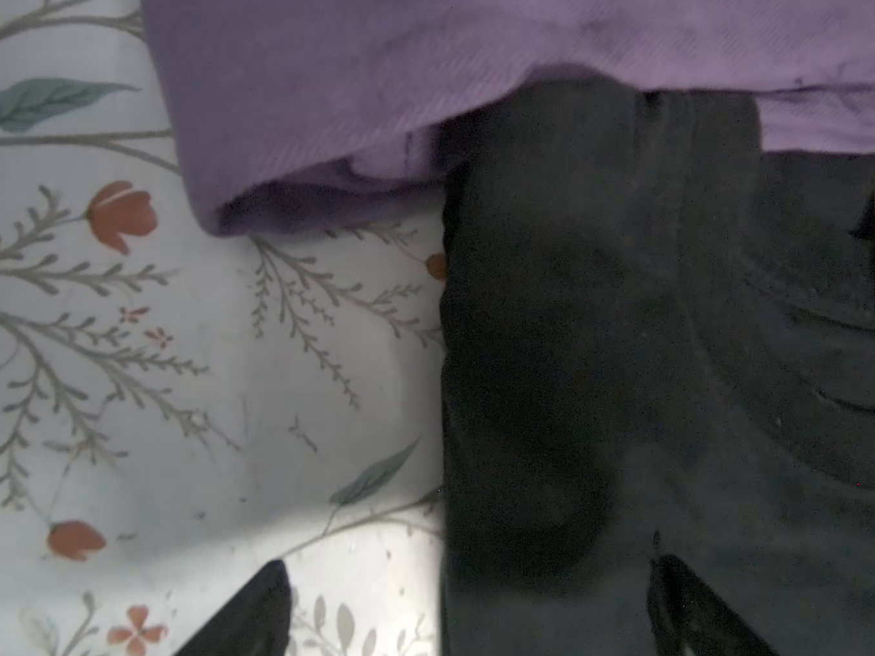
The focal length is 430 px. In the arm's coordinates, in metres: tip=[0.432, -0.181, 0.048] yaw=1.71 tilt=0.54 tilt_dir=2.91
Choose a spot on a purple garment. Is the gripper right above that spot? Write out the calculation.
Purple garment: at (321, 53)
Going straight down, the gripper lands at: (453, 552)
Offset right in the picture ~ -0.029 m
Offset up in the picture ~ 0.101 m
Picture right, in the arm's axes = (cos(yaw), sin(yaw)) = (cos(1.71), sin(1.71)) = (-0.139, 0.990)
Picture up, in the arm's axes = (-sin(yaw), cos(yaw)) = (-0.990, -0.139)
Move = offset right * picture right + offset up * picture up = -0.029 * (-0.139, 0.990) + 0.101 * (-0.990, -0.139) = (-0.096, -0.043) m
Goal = tip + move = (0.432, -0.181) + (-0.096, -0.043) = (0.336, -0.224) m
Distance to move = sqrt((-0.096)**2 + (-0.043)**2) = 0.105 m
Lined up (within 0.02 m)? 0.105 >= 0.02, so no
